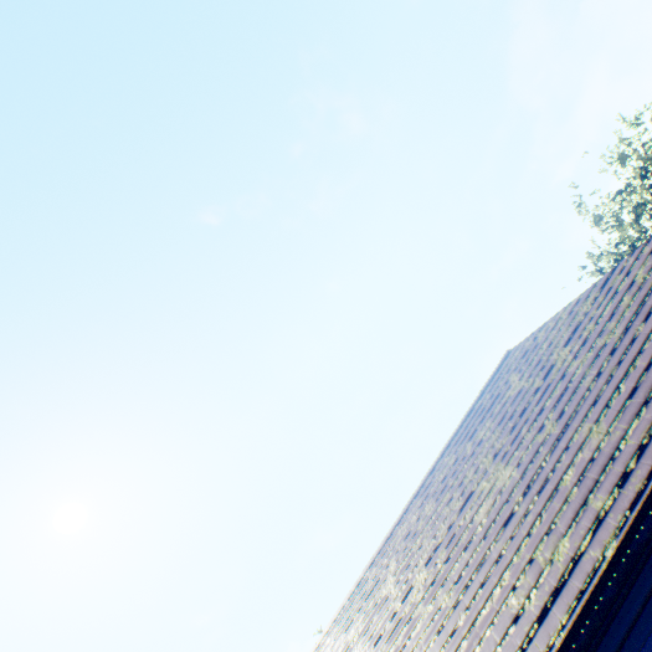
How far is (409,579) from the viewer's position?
28.0 feet

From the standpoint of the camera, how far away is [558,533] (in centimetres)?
538

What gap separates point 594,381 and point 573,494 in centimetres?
215

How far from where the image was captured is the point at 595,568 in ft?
14.9

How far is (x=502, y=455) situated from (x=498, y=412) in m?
1.58

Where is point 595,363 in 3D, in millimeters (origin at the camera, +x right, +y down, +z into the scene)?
(4966, 680, 6956)

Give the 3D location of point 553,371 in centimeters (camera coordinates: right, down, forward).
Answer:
(489, 98, 818)

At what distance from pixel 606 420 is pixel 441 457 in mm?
5814

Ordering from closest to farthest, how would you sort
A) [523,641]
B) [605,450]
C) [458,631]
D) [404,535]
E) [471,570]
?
1. [523,641]
2. [605,450]
3. [458,631]
4. [471,570]
5. [404,535]

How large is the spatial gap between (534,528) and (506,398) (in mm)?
4104

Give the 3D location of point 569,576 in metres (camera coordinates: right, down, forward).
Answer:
(3.02, 3.08, 4.80)

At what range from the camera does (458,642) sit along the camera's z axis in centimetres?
595

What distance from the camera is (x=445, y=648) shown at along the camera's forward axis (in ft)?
20.2

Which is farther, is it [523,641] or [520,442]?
[520,442]

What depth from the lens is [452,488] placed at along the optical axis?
924 cm

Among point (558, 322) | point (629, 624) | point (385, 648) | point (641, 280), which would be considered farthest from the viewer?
point (558, 322)

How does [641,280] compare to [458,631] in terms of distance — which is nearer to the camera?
[458,631]

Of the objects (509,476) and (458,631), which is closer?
(458,631)

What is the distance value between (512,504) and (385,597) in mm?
4181

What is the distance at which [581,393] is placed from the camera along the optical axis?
6.80 metres

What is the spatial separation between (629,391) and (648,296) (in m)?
2.15

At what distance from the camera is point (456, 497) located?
8.81 meters

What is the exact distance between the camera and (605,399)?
241 inches
